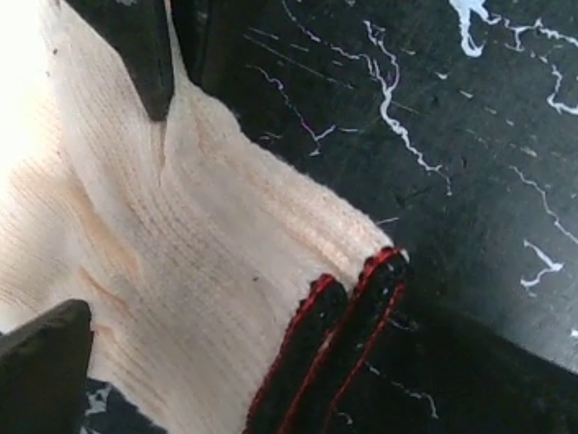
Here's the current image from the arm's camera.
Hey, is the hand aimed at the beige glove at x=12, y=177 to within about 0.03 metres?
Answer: no
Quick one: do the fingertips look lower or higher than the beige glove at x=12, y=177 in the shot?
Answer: lower
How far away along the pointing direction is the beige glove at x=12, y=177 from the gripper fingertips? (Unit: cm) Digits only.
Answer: 4.4
